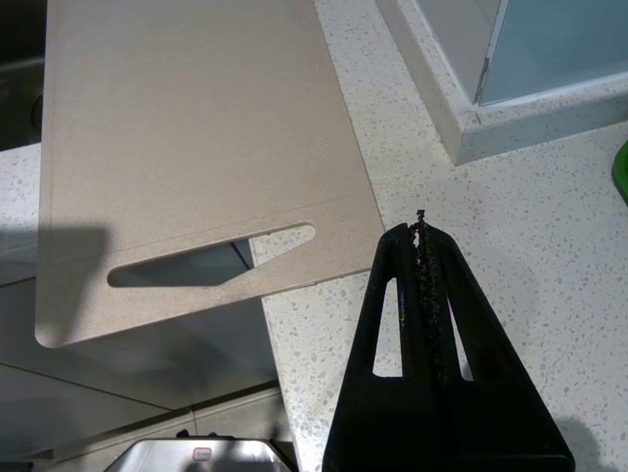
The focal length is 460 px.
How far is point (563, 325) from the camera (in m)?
0.301
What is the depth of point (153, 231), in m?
0.327
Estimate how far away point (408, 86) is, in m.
0.387
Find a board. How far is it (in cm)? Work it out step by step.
Position in the image: (194, 128)
Edges: (41, 174), (367, 174)
Span in the image = 367 - 41 = 326 px
Actual span ≈ 25.1 cm
Distance = focal length × actual span / span in the image = 460 × 25.1 / 326 = 35.4 cm
